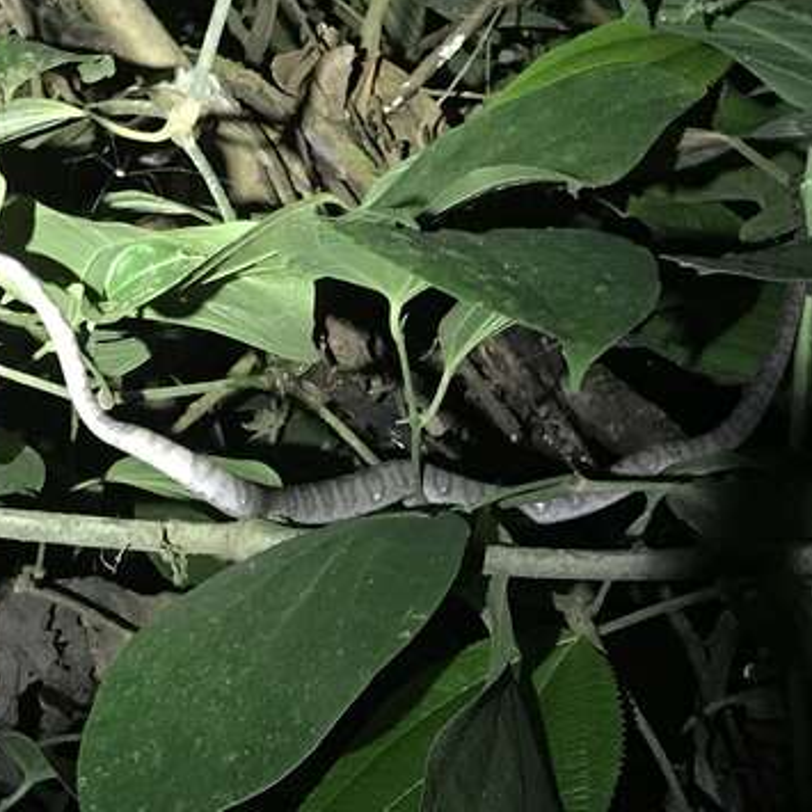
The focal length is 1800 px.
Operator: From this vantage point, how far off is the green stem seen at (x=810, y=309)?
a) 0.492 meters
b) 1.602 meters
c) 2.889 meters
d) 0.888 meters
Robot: d)
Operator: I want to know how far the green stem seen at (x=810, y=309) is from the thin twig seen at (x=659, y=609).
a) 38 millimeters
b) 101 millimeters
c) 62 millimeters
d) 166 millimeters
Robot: d)
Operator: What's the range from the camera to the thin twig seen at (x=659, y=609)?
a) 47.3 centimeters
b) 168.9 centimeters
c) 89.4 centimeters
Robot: c)
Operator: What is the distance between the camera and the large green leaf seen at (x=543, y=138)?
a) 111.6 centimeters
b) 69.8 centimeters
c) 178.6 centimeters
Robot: b)
